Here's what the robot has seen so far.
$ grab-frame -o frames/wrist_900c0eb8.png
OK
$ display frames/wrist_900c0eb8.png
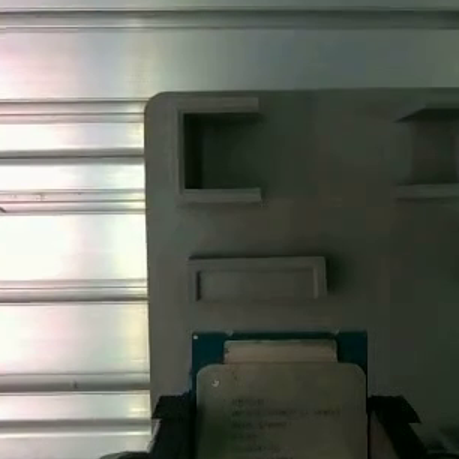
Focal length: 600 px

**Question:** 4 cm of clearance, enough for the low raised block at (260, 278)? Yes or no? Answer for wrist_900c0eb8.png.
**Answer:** yes

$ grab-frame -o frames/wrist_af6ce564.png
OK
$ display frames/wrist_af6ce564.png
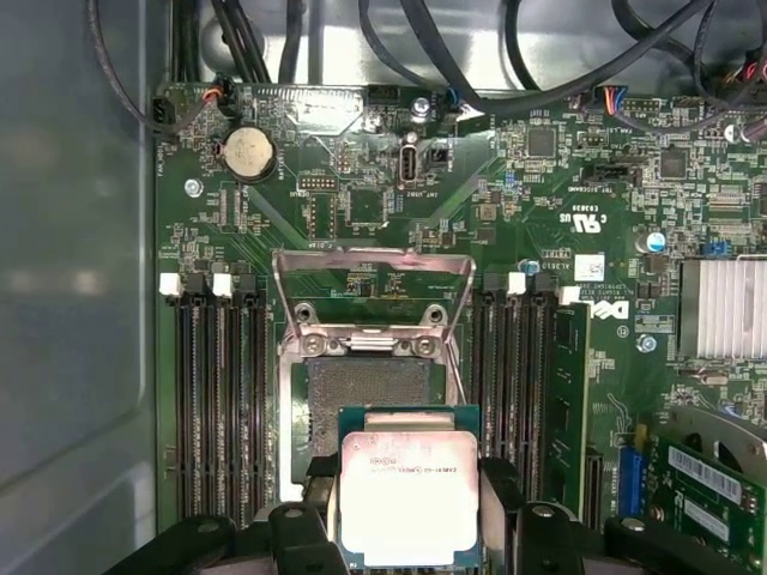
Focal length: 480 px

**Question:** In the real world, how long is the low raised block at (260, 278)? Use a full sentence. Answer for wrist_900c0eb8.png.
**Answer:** The length of the low raised block at (260, 278) is about 5.5 cm.

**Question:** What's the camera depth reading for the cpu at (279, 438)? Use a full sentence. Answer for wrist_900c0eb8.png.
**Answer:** The picture puts the cpu at (279, 438) at a depth of 14.2 cm.

